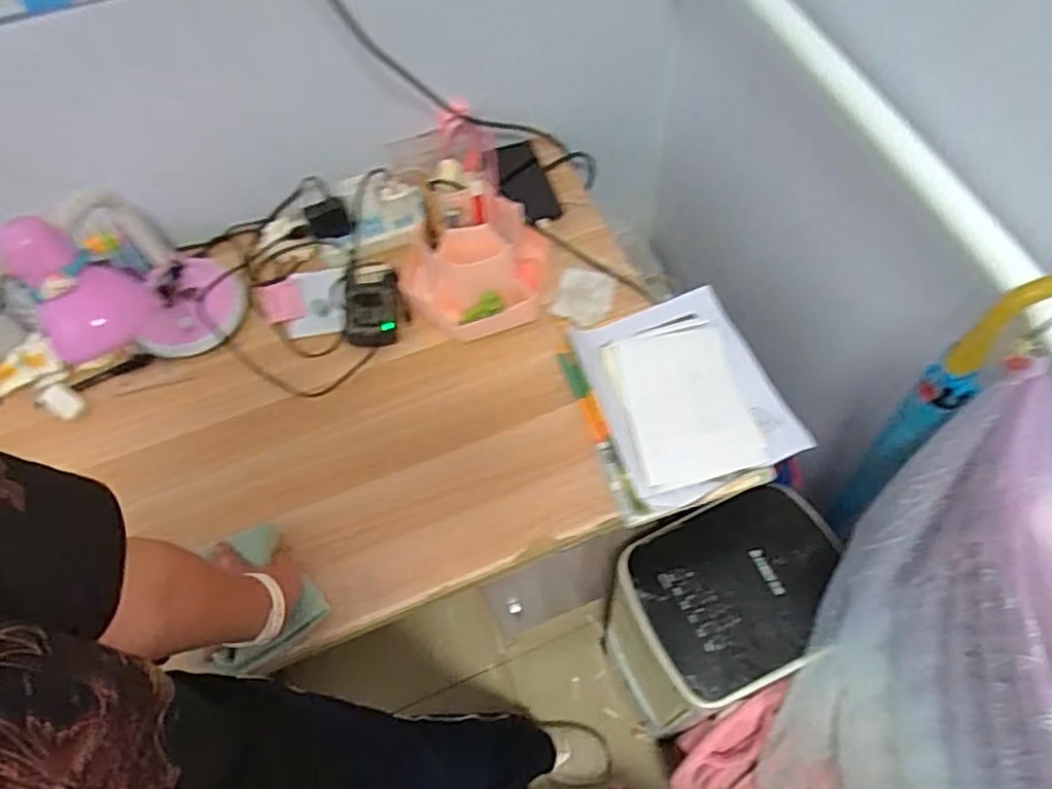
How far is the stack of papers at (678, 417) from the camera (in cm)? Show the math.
Opposite edges: (611, 488), (800, 421)
Actual size ≈ 24.2 cm
Size in pixels = √((800 - 611)² + (488 - 421)²) = 201 px
Focal length ≈ 700 px
Distance = focal length × actual size / size in pixels = 700 × 24.2 / 201 = 84.3 cm
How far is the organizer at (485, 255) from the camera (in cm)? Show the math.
Opposite edges: (428, 320), (535, 232)
Actual size ≈ 17.2 cm
Size in pixels = √((535 - 428)² + (320 - 232)²) = 139 px
Distance = focal length × actual size / size in pixels = 700 × 17.2 / 139 = 86.6 cm
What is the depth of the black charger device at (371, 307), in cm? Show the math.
Opposite edges: (375, 265), (375, 349)
Actual size ≈ 10.8 cm
Size in pixels = 349 - 265 = 84 px
Distance = focal length × actual size / size in pixels = 700 × 10.8 / 84 = 90.0 cm
